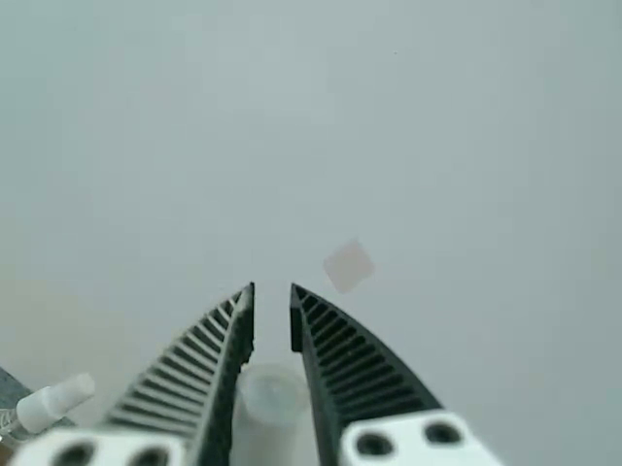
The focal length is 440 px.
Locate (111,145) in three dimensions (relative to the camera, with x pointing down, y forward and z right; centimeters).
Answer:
(-10.7, 49.8, -22.4)

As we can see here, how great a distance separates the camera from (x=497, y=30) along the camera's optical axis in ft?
1.947

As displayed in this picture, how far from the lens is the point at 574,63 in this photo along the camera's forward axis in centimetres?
61.9

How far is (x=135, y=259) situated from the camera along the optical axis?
1.727ft

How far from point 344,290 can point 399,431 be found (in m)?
0.548

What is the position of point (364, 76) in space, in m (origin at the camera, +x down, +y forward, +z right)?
(-0.214, 0.575, 0.072)

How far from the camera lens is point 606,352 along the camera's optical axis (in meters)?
0.702

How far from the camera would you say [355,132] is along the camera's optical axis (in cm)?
58.4

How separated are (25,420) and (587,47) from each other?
76.6cm

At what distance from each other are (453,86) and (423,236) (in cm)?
21.0

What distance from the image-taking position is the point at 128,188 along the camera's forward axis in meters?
0.513

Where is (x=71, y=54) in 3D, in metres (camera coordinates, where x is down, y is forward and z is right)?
(-0.197, 0.468, -0.253)

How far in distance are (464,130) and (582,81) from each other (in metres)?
0.189

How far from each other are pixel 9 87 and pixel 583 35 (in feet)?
2.365

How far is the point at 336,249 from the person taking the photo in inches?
23.79

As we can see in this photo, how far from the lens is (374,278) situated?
0.628 metres

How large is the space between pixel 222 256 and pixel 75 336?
0.195 metres

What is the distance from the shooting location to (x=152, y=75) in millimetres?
501
